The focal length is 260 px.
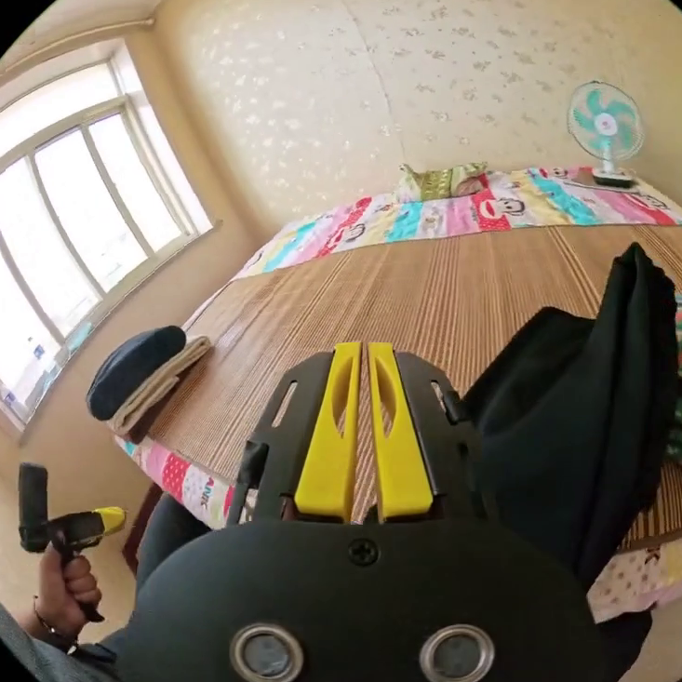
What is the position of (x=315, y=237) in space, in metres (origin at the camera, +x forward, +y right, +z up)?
(1.466, -0.152, 0.602)

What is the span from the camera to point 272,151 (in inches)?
66.12

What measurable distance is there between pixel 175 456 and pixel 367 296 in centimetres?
71.3

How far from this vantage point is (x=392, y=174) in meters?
1.525

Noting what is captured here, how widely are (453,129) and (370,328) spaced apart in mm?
1463

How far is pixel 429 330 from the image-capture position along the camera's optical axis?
0.569 m

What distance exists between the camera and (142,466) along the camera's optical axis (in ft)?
2.108

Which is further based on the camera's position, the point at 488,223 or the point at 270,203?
the point at 270,203

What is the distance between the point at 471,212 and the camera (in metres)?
0.998

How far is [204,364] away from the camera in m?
0.900

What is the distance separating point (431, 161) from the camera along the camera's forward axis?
1371 mm

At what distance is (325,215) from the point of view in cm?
177.2

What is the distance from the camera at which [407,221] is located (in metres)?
1.140

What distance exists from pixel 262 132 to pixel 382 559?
2.325m

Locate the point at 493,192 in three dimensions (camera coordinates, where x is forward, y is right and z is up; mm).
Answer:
(1070, 762, 769)

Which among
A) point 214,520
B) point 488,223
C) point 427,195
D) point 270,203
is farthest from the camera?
point 270,203

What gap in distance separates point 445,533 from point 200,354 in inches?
41.51

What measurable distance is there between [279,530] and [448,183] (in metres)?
1.586

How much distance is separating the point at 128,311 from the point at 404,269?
1757 mm

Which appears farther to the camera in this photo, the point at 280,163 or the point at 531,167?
the point at 280,163

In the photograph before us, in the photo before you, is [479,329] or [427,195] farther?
[427,195]

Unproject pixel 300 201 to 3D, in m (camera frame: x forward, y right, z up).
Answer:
(1.915, -0.330, 1.107)

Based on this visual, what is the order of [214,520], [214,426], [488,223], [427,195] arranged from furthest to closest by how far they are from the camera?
[427,195]
[488,223]
[214,426]
[214,520]
